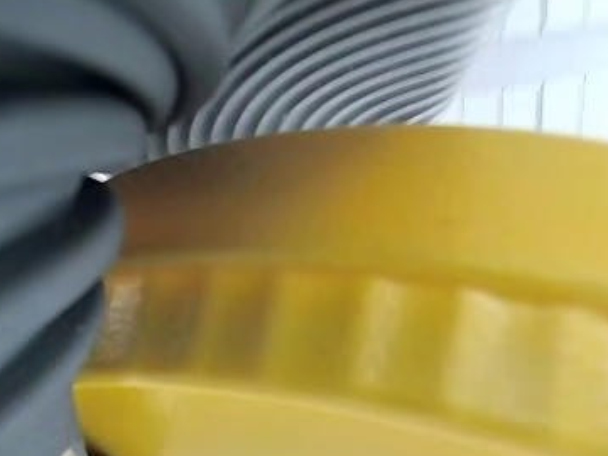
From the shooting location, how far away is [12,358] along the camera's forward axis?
0.059 metres

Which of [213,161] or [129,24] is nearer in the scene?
[129,24]

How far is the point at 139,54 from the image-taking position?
0.064 metres

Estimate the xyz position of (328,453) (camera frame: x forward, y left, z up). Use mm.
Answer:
(94, -5, -41)

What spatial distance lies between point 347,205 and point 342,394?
0.083 feet

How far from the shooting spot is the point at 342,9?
85mm

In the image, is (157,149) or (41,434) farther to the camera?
(157,149)

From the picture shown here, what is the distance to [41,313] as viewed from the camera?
0.059 meters

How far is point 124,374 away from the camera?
0.073m

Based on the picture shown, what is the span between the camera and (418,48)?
0.305ft

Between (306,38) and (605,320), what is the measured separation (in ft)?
0.186

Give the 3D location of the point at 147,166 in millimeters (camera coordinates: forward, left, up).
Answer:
(87, 26, 10)

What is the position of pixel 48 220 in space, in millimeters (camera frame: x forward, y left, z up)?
(60, 30, 1)

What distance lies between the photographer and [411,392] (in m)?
0.065

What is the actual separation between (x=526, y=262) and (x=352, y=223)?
2.0cm

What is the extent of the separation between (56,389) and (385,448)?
55 mm

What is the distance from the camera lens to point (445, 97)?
0.352 ft

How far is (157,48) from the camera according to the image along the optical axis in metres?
0.067

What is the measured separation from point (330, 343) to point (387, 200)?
0.021 m

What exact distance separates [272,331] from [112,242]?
24 mm

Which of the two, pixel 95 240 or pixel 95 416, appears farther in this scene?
pixel 95 416
